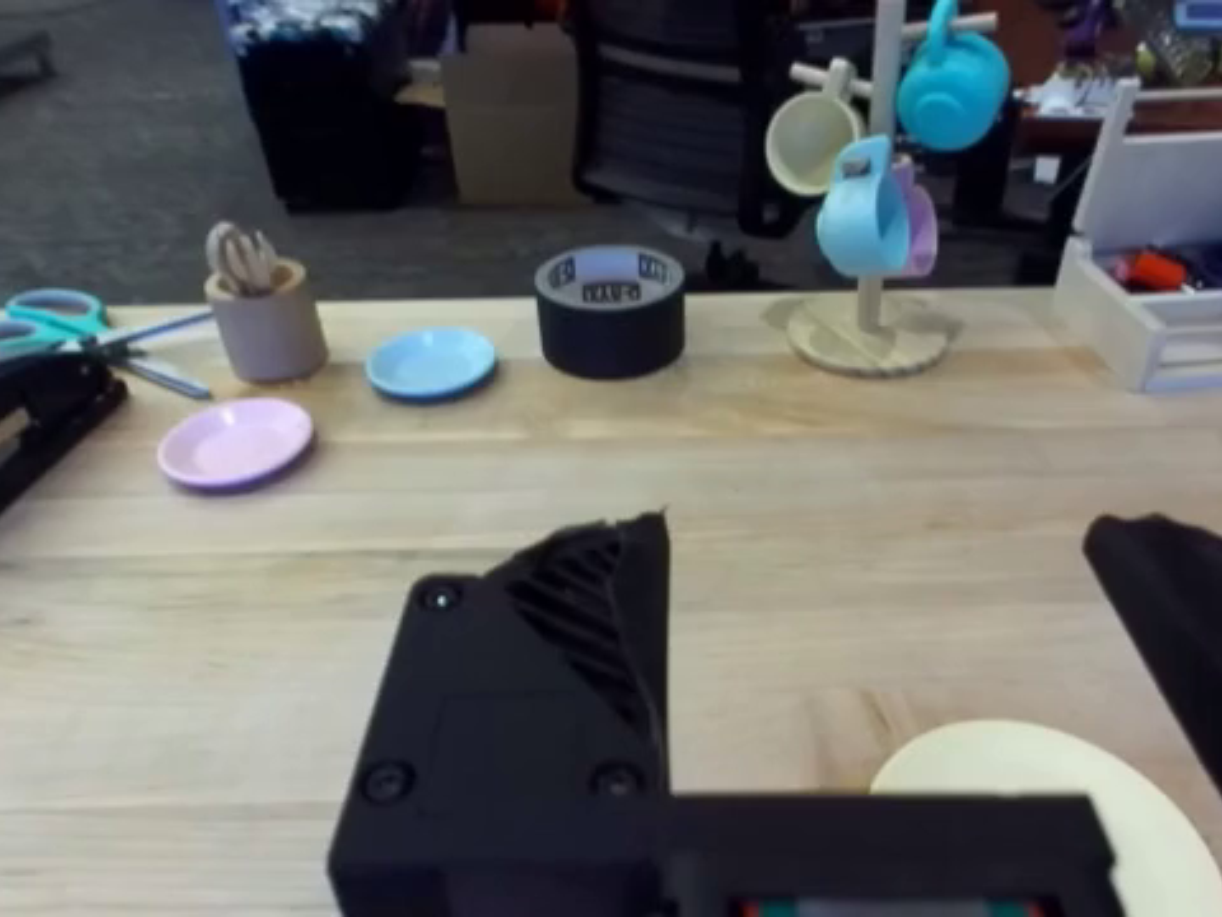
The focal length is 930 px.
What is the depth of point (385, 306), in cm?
65.3
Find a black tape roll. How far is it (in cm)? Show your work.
Location: (612, 284)
Endpoints: (538, 313), (683, 313)
Span in the image = 683 − 538 = 145 px
Physical span ≈ 8.9 cm
Depth = focal length × physical span / span in the image = 930 × 8.9 / 145 = 57.1 cm
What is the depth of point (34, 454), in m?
0.498
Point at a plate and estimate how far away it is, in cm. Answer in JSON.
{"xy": [238, 441], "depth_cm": 51.5}
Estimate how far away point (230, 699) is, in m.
0.375
